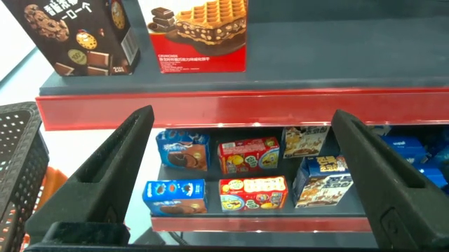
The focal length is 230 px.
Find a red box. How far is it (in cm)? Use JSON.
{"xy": [259, 192], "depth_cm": 49.5}
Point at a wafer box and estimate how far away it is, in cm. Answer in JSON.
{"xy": [197, 27], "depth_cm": 21.8}
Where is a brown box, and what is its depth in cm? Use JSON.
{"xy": [78, 30], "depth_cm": 22.0}
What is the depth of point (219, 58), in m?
0.241
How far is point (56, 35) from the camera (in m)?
0.224
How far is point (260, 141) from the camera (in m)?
0.572
